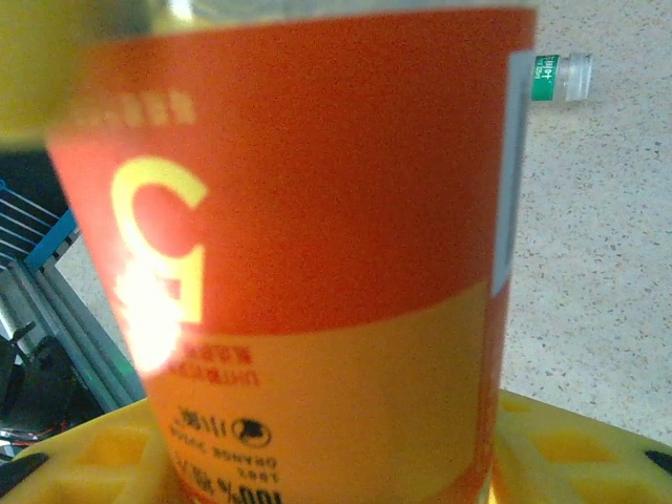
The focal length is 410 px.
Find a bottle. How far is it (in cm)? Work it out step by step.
Position in the image: (561, 79)
Opposite edges: (561, 100), (563, 57)
Span in the image = √((563 − 561)² + (100 − 57)²) = 43 px
True span ≈ 3.6 cm
Depth = focal length × true span ÷ span in the image = 410 × 3.6 ÷ 43 = 34.3 cm
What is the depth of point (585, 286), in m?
0.32
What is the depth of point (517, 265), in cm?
34.3
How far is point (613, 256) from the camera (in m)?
0.32
